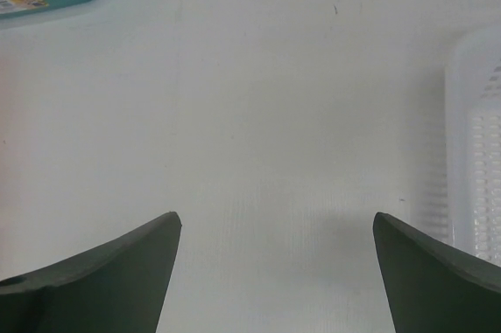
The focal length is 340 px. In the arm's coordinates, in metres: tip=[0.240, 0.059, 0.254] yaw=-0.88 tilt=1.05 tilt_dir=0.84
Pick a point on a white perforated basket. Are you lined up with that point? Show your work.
White perforated basket: pixel (500, 77)
Going straight down, the gripper lands at: (332, 224)
Offset right in the picture ≈ 0.166 m
Offset up in the picture ≈ 0.133 m
Picture right, in the arm's axes = (cos(yaw), sin(yaw)) = (cos(-0.88), sin(-0.88)) = (0.637, -0.771)
Picture up, in the arm's axes = (-sin(yaw), cos(yaw)) = (0.771, 0.637)
Move = offset right × picture right + offset up × picture up = 0.166 × (0.637, -0.771) + 0.133 × (0.771, 0.637) = (0.208, -0.043) m
Goal = tip + move = (0.240, 0.059) + (0.208, -0.043) = (0.448, 0.016) m
Length of the move = √(0.208² + (-0.043)²) = 0.212 m
Lined up (within 0.02 m)? 0.212 ≥ 0.02, so no
